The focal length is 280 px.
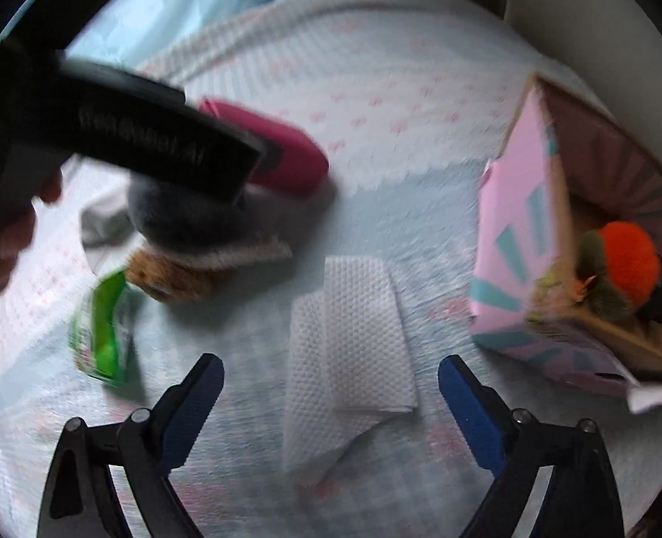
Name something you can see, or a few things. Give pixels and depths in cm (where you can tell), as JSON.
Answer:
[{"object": "folded white paper towel", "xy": [351, 348], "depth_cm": 16.2}, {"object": "orange pompom", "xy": [632, 267]}, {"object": "green packet", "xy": [103, 330], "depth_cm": 15.8}, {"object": "pink box", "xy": [520, 227], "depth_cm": 12.0}]

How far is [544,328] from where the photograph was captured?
0.085 meters

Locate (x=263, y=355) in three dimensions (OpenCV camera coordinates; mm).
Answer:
(-46, 59, 177)

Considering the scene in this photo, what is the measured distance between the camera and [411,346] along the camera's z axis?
16.8 centimetres

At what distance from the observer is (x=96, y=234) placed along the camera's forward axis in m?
0.216

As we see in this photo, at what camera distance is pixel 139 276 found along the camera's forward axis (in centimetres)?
15.9

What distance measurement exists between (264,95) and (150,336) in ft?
0.926

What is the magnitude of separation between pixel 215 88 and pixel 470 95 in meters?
0.324

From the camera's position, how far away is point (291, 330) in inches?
6.94

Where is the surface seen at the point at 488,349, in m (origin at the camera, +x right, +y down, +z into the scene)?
(0.107, 0.053, 0.157)

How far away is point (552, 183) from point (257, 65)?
15.12 inches

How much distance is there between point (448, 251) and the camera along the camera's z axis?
0.611 feet

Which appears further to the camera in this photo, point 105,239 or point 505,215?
point 105,239

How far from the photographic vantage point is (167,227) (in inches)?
6.01

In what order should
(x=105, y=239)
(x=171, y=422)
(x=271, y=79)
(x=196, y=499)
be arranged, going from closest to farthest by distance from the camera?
(x=171, y=422), (x=196, y=499), (x=105, y=239), (x=271, y=79)

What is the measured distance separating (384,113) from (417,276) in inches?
6.57

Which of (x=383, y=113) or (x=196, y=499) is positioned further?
(x=383, y=113)

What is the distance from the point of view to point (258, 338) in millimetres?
182
